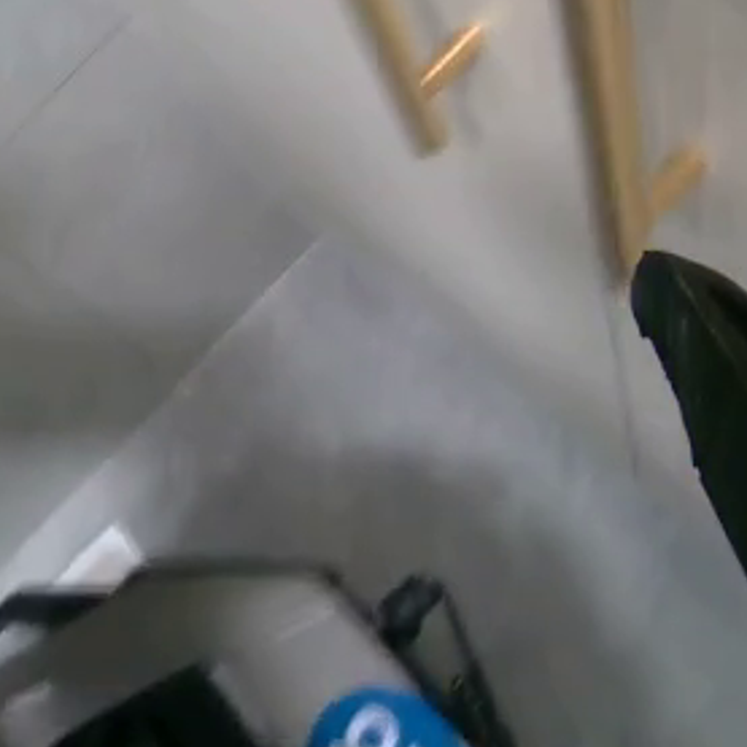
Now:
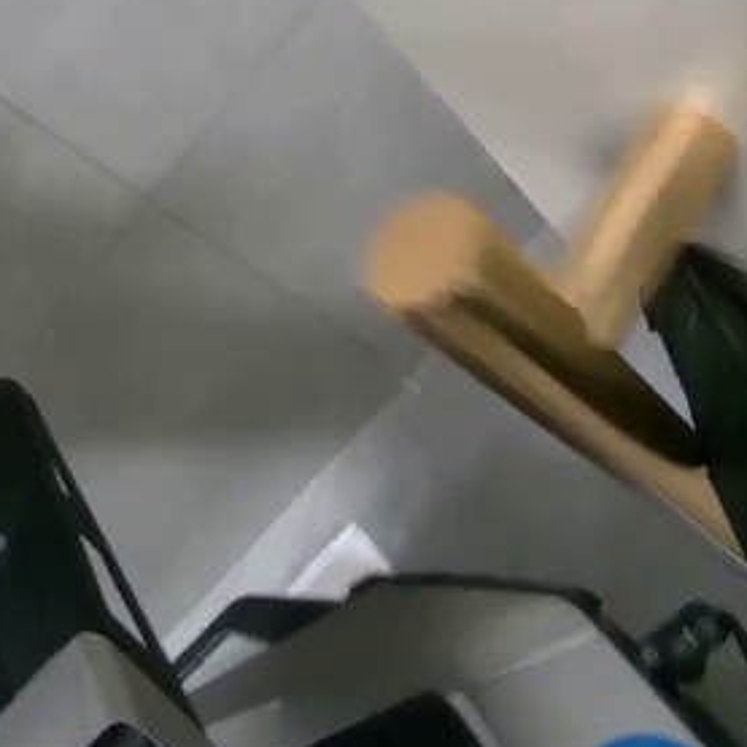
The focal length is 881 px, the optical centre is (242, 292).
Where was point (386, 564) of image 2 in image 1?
[145, 556]
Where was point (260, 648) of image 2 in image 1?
[38, 637]
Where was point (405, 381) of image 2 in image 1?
[179, 385]
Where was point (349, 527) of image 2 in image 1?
[113, 524]
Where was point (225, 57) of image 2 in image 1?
[27, 79]
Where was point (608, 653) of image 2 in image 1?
[344, 622]
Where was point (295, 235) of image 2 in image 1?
[84, 248]
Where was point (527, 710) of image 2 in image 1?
[274, 677]
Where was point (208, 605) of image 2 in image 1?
out of view
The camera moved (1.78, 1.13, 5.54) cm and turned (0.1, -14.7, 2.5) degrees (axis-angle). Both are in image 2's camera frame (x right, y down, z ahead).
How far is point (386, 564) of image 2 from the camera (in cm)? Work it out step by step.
In image 1: (145, 556)
Lens distortion: small
With the camera's turn undone = (145, 556) rotated by (-0.1, 14.7, -2.5) degrees = (384, 558)
Disparity in y = 558 − 564 = -6 px, too small to triangulate
Estimated depth ≈ 89.3 cm
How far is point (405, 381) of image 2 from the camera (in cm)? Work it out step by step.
In image 1: (179, 385)
Lens distortion: small
With the camera's turn undone = (179, 385) rotated by (-0.1, 14.7, -2.5) degrees = (411, 386)
Disparity in x = 411 − 405 = 6 px, too small to triangulate
Estimated depth ≈ 94.0 cm
